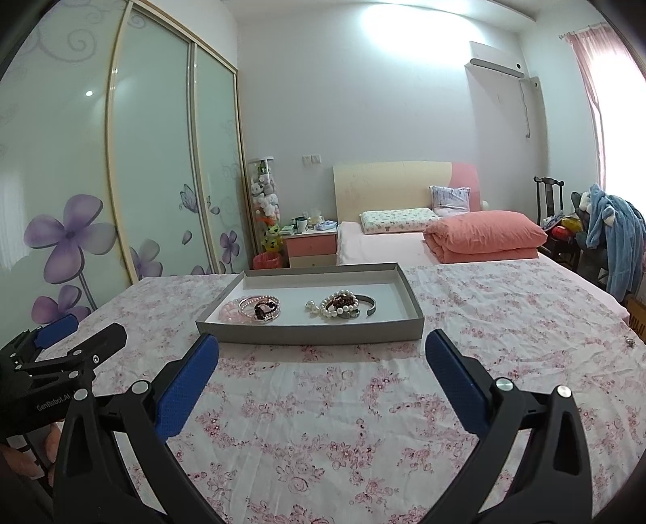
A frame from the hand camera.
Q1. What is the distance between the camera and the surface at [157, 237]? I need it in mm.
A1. That's 1135 mm.

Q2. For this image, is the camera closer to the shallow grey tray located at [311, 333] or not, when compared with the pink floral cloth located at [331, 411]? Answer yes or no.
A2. No

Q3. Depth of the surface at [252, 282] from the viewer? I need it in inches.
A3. Approximately 20.2 in.

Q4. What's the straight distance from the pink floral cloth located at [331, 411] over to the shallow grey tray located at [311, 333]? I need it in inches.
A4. Best guess: 4.4 in.

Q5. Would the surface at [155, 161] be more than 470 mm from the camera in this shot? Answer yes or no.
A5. Yes

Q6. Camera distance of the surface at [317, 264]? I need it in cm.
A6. The surface at [317, 264] sits about 220.1 cm away.

